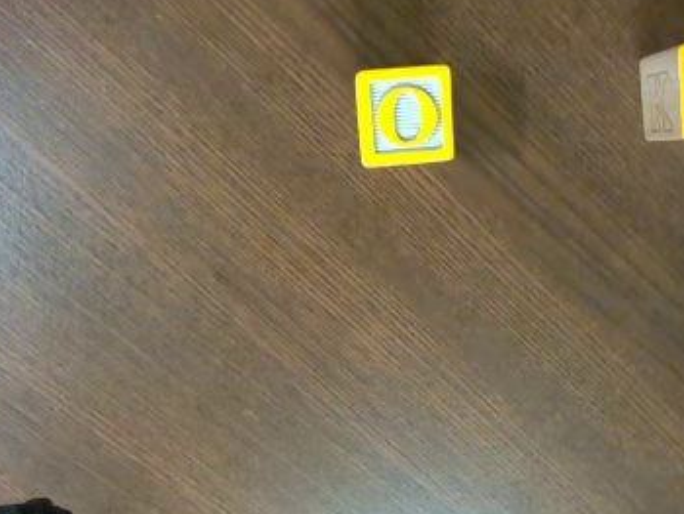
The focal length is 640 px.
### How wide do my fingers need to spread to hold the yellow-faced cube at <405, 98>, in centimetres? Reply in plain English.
The width of the yellow-faced cube at <405, 98> is 3 centimetres.

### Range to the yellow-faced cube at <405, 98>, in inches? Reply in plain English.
From the viewpoint of this photo, the yellow-faced cube at <405, 98> is 8 inches away.

